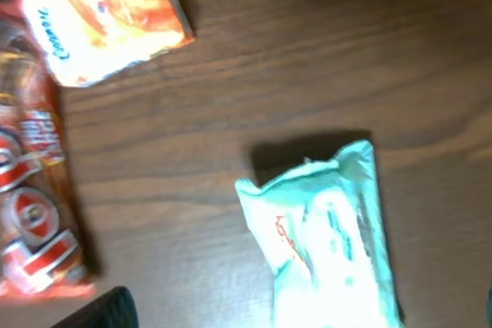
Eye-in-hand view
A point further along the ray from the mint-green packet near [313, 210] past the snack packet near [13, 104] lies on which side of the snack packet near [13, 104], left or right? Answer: left
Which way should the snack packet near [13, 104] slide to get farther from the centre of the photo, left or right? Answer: left
